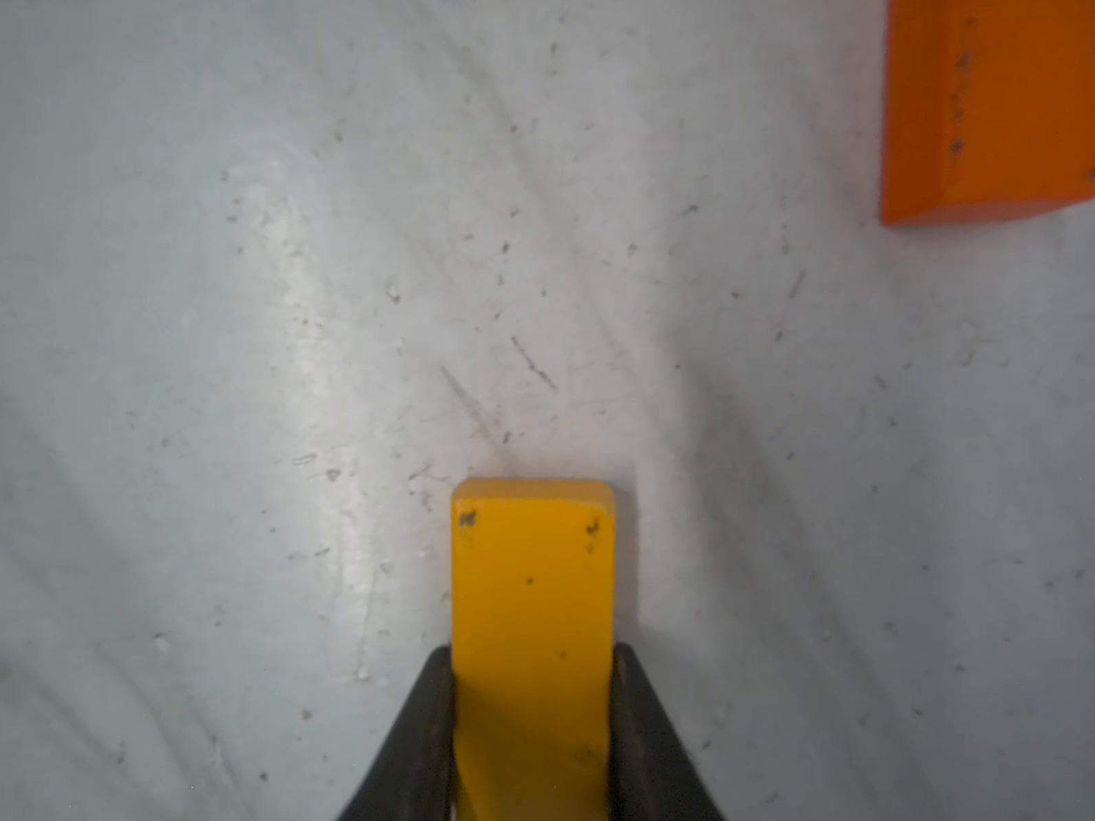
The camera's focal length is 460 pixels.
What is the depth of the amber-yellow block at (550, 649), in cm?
8.1
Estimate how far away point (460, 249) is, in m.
0.089
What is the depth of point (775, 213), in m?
0.089
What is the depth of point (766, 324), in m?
0.091
